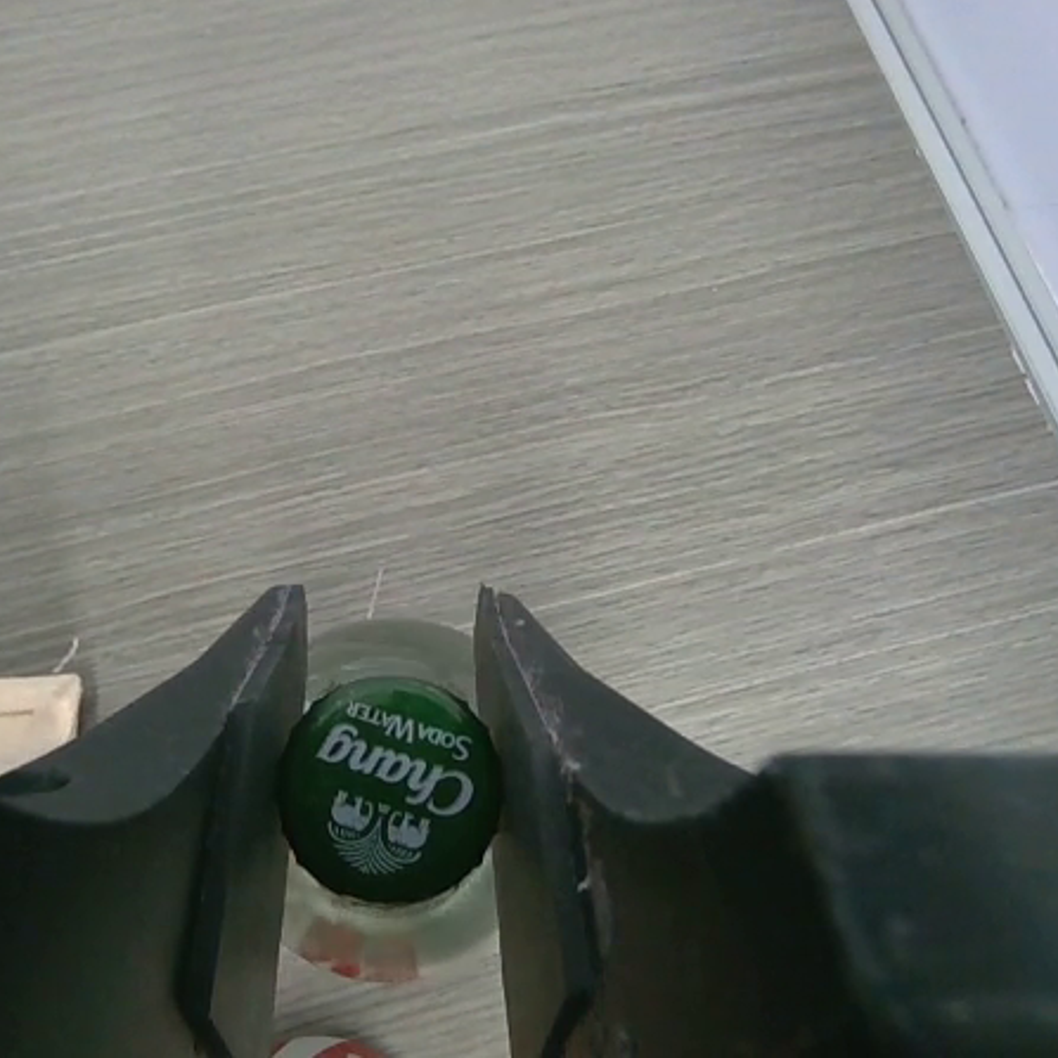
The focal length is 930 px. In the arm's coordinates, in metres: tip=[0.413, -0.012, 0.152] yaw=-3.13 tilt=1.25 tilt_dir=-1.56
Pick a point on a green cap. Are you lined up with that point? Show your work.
Green cap: pixel (386, 768)
Where the gripper would land if lowered vertically: (393, 730)
Error right in the picture ≈ 0.000 m
Error up in the picture ≈ -0.028 m
Picture right, in the arm's axes = (cos(yaw), sin(yaw)) = (cos(-3.13), sin(-3.13)) = (-1.000, -0.012)
Picture up, in the arm's axes = (-sin(yaw), cos(yaw)) = (0.012, -1.000)
Move = error right * picture right + error up * picture up = 0.000 * (-1.000, -0.012) + (-0.028) * (0.012, -1.000) = (0.000, 0.028) m
New position = tip + move = (0.413, -0.012) + (0.000, 0.028) = (0.413, 0.016) m
Length of the move = sqrt(0.000^2 + 0.028^2) = 0.028 m
Lined up (within 0.02 m)? 0.028 >= 0.02, so no
